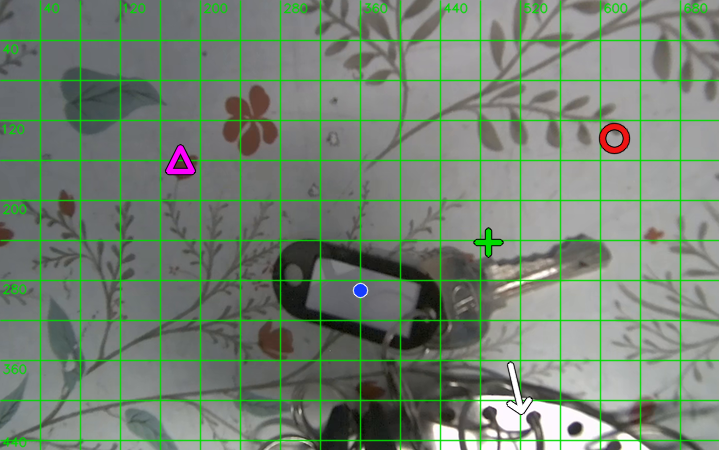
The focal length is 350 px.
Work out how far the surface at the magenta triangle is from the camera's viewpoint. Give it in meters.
0.101 m
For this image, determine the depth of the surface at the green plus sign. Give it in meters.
0.094 m
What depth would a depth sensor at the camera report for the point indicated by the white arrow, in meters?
0.098 m
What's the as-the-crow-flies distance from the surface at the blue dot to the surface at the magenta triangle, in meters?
0.064 m
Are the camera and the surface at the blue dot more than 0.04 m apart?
Yes
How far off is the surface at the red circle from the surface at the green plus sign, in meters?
0.039 m
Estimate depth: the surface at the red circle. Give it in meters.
0.088 m
